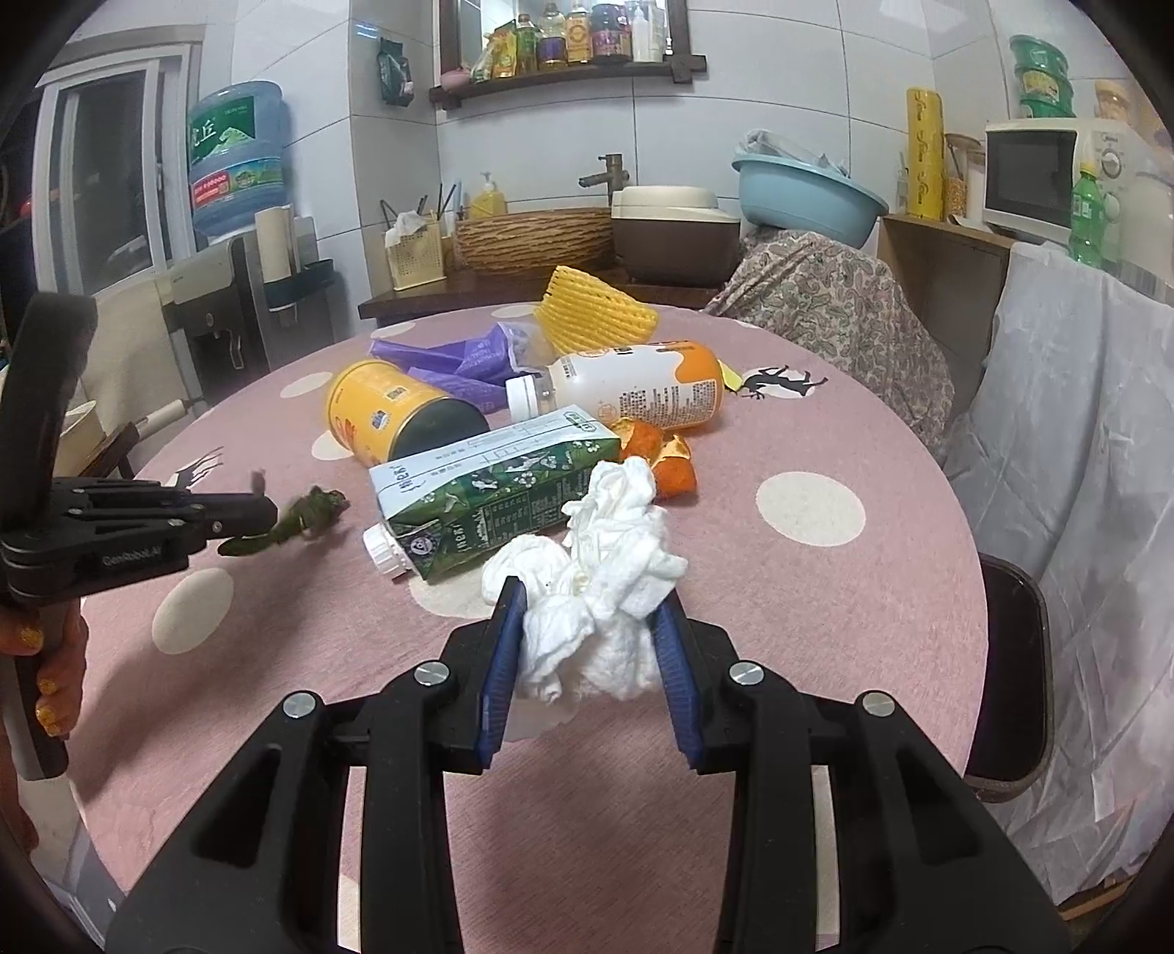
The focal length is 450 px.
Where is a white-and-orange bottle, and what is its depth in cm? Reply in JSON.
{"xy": [666, 385], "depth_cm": 27.9}
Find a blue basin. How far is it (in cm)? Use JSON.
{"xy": [784, 194], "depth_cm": 68.4}
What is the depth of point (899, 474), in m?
0.263
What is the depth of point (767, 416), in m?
0.335
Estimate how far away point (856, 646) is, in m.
0.163
